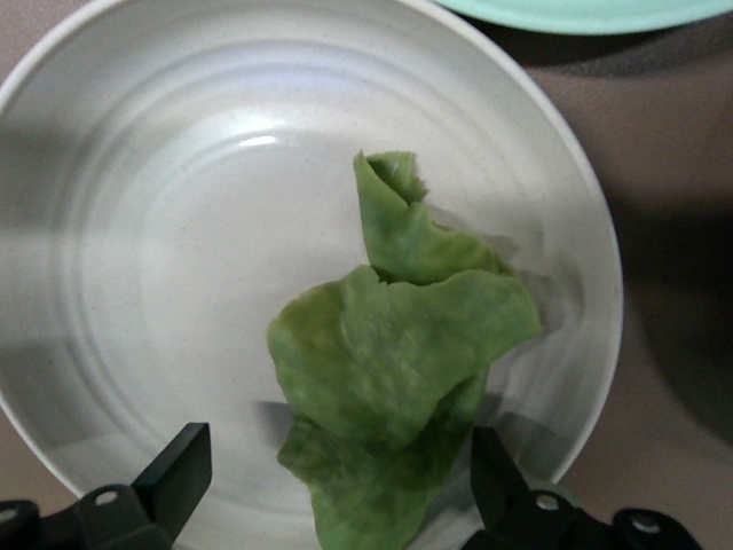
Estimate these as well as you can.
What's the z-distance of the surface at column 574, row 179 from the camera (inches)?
4.5 in.
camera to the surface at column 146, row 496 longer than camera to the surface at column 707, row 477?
No.
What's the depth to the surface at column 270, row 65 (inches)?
5.0 in.
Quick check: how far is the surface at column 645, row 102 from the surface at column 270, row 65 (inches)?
4.3 in.
